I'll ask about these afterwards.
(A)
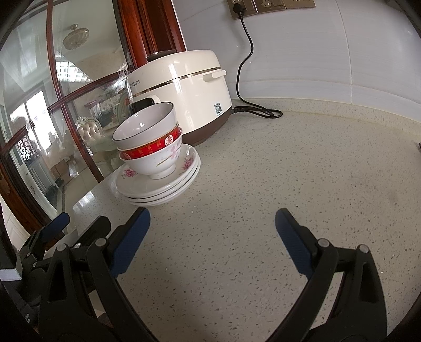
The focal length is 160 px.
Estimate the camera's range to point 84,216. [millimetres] 251 mm
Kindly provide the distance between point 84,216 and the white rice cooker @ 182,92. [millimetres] 334 mm
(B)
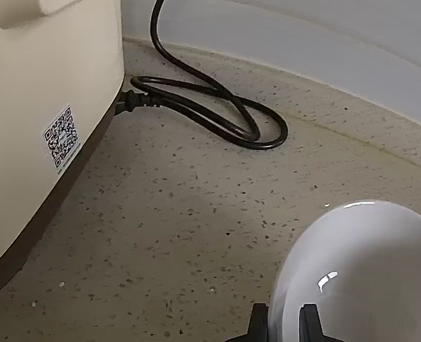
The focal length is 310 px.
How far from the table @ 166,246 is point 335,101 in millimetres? 201 mm
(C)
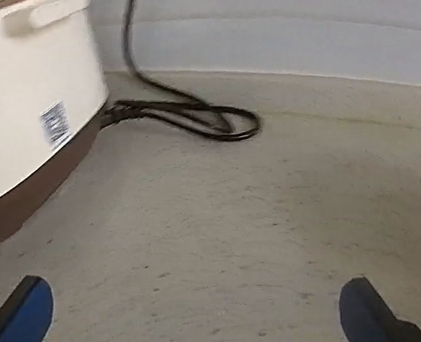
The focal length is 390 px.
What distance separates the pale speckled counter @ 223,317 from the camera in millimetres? 200 mm
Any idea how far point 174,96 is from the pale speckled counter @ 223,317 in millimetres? 272 mm
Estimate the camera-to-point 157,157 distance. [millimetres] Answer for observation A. 209 mm
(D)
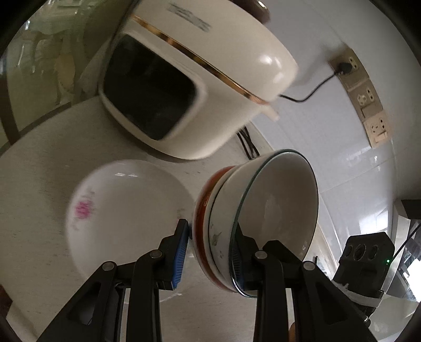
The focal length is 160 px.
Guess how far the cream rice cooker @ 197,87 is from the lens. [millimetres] 138 mm
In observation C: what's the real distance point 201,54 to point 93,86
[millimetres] 130 mm
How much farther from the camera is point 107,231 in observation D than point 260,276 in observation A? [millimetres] 27 mm
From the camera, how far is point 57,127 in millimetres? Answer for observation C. 265 mm
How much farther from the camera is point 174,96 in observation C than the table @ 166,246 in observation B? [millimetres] 227 mm
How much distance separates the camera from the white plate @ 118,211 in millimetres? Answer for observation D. 171 mm
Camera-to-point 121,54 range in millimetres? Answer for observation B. 235 mm
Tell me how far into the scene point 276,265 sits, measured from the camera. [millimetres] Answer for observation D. 65 mm
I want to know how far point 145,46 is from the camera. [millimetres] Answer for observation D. 103 mm
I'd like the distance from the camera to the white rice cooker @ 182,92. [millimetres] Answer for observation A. 298 mm
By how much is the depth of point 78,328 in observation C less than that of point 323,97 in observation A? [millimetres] 139 mm
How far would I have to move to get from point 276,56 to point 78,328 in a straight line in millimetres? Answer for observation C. 299 mm
